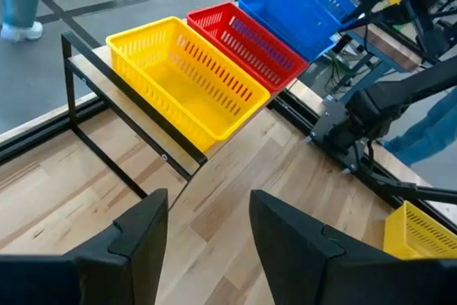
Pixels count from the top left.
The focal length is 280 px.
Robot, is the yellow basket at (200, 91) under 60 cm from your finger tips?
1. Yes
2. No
1
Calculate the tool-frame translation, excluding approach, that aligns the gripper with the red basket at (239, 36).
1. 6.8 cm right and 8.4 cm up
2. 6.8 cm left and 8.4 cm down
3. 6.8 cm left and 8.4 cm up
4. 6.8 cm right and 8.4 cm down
1
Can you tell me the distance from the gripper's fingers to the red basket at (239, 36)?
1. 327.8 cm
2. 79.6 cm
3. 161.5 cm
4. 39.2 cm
4
